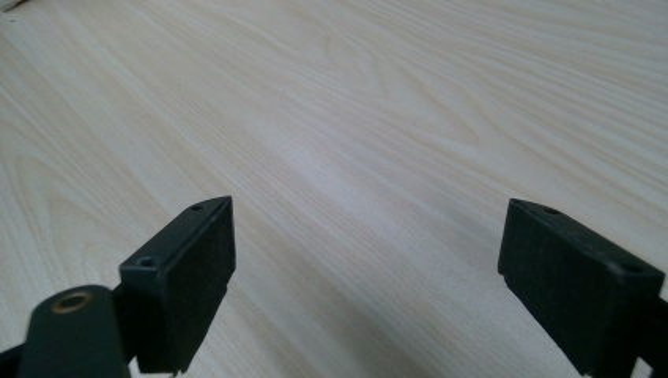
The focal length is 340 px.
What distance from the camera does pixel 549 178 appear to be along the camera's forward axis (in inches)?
6.42

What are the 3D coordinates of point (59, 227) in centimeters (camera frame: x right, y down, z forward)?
(-13.7, 1.9, 17.0)

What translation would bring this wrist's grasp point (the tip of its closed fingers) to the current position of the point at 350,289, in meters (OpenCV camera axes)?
(-0.001, 0.034, 0.032)

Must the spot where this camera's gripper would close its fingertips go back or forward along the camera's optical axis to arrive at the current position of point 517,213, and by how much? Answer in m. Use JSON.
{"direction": "back", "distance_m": 0.022}

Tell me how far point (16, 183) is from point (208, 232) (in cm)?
17.8

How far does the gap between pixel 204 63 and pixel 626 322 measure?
236 mm

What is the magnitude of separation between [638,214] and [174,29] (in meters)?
0.294

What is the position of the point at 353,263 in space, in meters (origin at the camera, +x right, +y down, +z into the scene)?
(0.009, 0.032, 0.150)

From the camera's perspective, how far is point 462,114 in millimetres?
186

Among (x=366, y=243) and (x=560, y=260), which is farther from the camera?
(x=366, y=243)

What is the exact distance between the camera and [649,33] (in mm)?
206

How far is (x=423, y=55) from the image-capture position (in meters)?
0.211

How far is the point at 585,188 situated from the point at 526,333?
76mm

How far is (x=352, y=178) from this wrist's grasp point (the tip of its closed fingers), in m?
0.060

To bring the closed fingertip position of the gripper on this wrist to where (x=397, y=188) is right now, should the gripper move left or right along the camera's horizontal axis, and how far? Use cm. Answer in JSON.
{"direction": "right", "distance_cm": 2.3}

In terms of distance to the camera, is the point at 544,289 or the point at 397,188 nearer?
the point at 544,289

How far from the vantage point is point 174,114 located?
201 millimetres

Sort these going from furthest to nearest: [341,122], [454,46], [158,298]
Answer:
1. [454,46]
2. [341,122]
3. [158,298]

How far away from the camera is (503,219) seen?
155 millimetres

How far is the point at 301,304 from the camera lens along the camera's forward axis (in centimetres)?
14.3

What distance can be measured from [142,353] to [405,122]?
0.158 meters

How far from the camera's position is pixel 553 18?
0.720ft

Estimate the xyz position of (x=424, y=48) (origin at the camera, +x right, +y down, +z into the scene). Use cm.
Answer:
(5.8, -8.9, 21.4)

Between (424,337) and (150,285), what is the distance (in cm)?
10.7

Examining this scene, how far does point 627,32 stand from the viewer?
208 millimetres

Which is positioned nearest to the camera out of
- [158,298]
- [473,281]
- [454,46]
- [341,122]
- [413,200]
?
[158,298]

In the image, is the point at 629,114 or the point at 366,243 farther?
the point at 629,114
